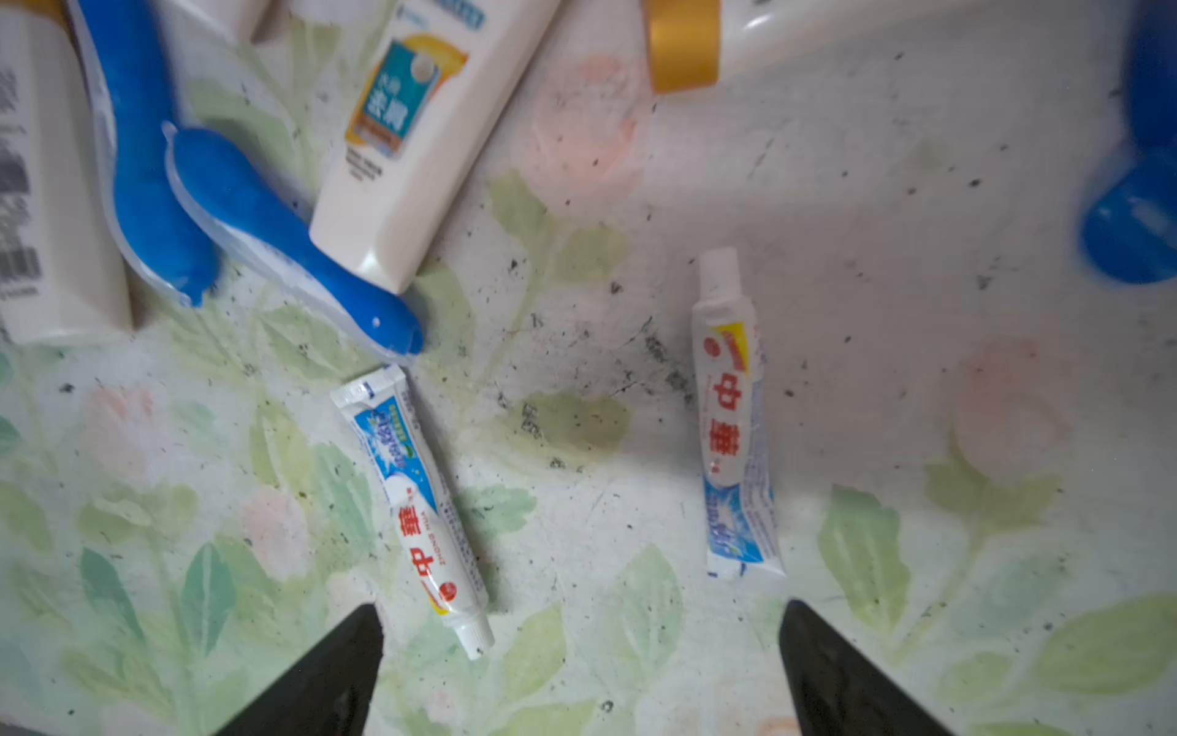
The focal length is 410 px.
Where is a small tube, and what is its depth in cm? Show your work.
Pixel: (374, 402)
Edge pixels: (363, 376), (492, 645)
Span in the image = √((492 − 363)² + (645 − 376)²) = 298 px
Actual span ≈ 10.5 cm
Depth = focal length × actual span ÷ span in the image = 410 × 10.5 ÷ 298 = 14.4 cm
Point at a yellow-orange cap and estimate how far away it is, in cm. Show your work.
Pixel: (688, 62)
Edge pixels: (647, 46), (719, 46)
Span in the image = 719 − 647 = 72 px
Actual span ≈ 1.9 cm
Depth = focal length × actual span ÷ span in the image = 410 × 1.9 ÷ 72 = 10.8 cm
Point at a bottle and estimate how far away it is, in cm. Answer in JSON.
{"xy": [447, 72], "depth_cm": 11.4}
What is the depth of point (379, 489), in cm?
16.6
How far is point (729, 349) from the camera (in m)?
0.123
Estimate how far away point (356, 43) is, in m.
0.141
